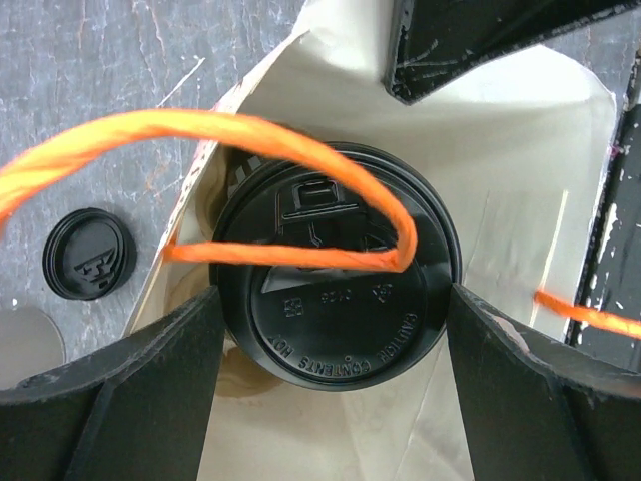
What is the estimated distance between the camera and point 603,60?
32.3 cm

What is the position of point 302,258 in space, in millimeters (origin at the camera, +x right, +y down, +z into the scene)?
(-5, 5, 133)

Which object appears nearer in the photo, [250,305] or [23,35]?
[250,305]

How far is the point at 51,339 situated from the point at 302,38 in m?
0.477

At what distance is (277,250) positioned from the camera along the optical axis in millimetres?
133

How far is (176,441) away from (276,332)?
0.171 ft

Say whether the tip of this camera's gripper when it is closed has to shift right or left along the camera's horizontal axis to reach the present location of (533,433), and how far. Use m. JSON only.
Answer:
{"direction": "right", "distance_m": 0.035}

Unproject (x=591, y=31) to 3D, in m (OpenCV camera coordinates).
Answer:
(0.212, -0.163, 0.325)

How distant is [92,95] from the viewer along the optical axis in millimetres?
464

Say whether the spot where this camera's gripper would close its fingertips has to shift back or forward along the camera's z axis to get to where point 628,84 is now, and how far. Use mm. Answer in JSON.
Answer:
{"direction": "forward", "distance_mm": 169}

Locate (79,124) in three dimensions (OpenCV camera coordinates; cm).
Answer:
(-25.5, -12.3, 46.9)

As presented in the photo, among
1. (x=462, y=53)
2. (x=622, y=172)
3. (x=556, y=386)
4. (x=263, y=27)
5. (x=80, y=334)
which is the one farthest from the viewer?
(x=80, y=334)

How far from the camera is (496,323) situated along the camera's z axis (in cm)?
10.5

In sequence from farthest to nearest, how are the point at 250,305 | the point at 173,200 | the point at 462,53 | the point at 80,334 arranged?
the point at 80,334 > the point at 173,200 > the point at 250,305 > the point at 462,53

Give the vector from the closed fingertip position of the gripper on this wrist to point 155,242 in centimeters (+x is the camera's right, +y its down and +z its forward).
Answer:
(-17.1, -1.8, 29.4)

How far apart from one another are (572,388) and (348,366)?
9.0cm

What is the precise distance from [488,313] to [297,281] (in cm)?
6.1

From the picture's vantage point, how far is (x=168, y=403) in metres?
0.097

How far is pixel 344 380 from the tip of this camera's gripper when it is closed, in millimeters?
30

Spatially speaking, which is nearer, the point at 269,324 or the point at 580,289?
the point at 269,324

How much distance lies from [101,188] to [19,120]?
13.6 cm

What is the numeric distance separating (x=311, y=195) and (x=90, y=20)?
0.460 m

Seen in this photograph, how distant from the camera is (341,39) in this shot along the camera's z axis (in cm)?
12.4

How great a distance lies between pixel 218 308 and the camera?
0.443ft

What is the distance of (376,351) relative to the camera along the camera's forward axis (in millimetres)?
147

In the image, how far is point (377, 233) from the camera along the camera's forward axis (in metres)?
0.138

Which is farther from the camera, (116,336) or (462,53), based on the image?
(116,336)
